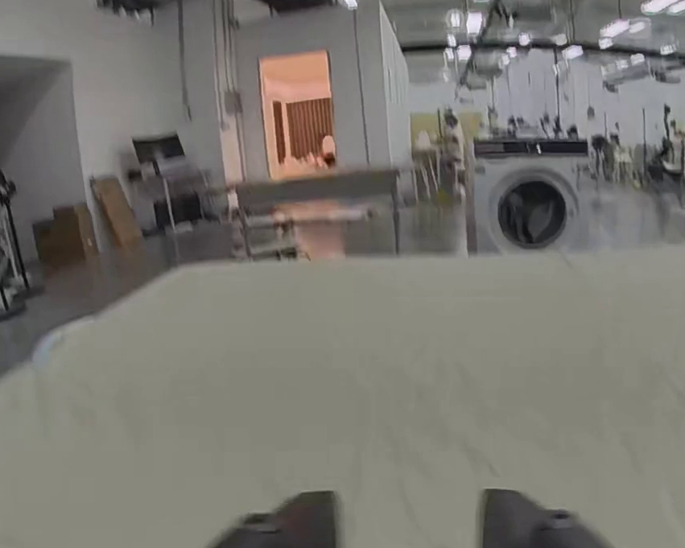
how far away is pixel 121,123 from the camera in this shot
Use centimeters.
Roughly 542.9 cm from the viewpoint.

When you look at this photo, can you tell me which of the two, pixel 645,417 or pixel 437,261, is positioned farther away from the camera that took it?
I'd go with pixel 437,261.

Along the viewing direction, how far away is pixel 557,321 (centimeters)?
Its depth is about 62.8 cm.

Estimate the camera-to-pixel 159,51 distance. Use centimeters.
That's 606.0 cm.

